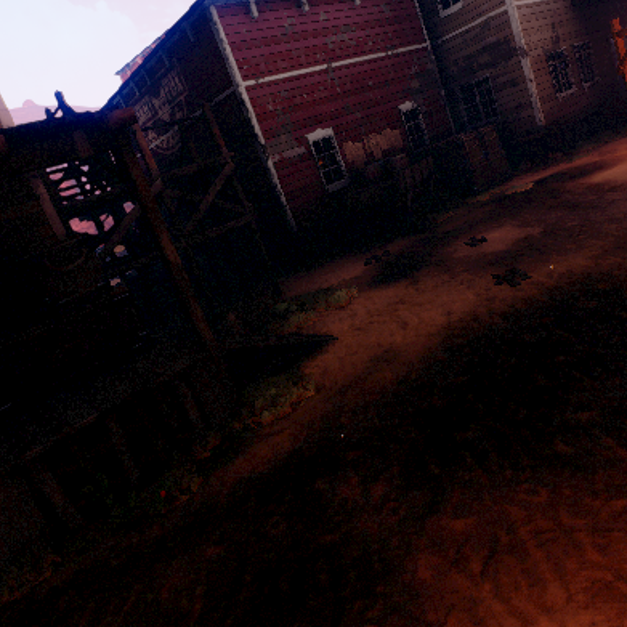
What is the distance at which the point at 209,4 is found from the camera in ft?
39.8

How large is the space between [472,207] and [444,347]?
28.1 feet

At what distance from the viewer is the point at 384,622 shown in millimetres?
3095

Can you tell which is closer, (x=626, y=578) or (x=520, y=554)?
(x=626, y=578)

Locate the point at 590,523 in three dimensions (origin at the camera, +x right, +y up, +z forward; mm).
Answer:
(1681, -1252, 3143)

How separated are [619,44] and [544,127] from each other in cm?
339

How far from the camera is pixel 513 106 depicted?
1617cm

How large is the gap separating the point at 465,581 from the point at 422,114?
637 inches

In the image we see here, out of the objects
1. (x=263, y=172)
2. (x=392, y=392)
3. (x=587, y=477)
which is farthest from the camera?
(x=263, y=172)

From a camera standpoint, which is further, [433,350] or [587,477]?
[433,350]

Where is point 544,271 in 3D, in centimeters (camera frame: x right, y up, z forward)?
(336, 63, 728)

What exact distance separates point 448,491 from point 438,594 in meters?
0.88

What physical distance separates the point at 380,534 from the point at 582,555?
132 centimetres

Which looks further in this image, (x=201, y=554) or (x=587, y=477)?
(x=201, y=554)

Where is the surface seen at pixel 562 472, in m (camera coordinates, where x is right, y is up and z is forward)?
(1.74, -1.09, 3.62)

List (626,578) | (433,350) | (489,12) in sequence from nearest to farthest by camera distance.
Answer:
(626,578) → (433,350) → (489,12)

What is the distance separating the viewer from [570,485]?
3.49 meters

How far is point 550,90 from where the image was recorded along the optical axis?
16074 millimetres

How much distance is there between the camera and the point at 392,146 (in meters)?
15.9

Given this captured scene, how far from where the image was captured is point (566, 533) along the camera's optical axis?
10.3 feet

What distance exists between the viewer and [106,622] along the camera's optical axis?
3975 mm

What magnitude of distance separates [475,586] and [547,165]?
49.3 feet

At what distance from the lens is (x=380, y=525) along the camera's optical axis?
383 cm
